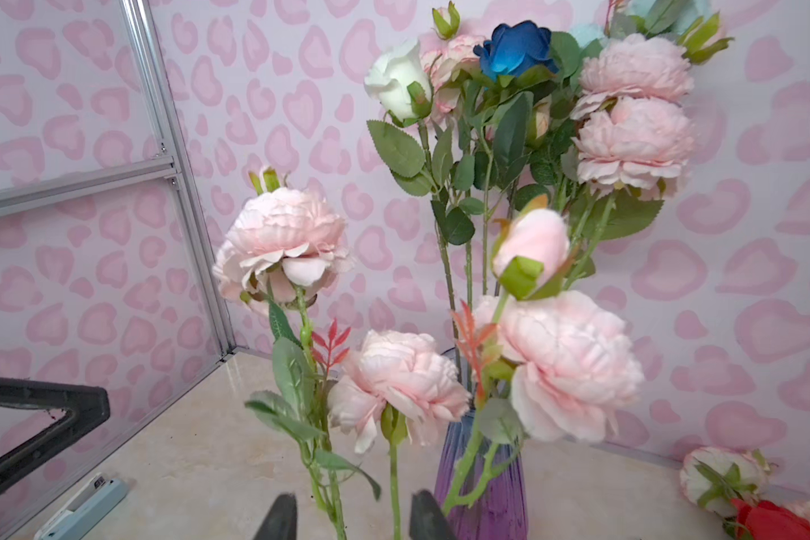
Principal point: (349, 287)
1. I'm trying to figure out where the flower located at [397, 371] is compared to the tips of the gripper fingers. Can you give me x, y, z in mm? The axes follow the camera: x right, y down, z forward.
(24, -16, 94)
2. In mm, what are the coordinates of the pink rose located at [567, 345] in a camera-aligned frame (x right, y down, z forward) whose origin is the gripper's fingertip point?
(85, -33, 53)
3. xyz of the blue-to-purple vase relative to the camera, in mm, axes x right, y down, z forward.
(142, 220, 392)
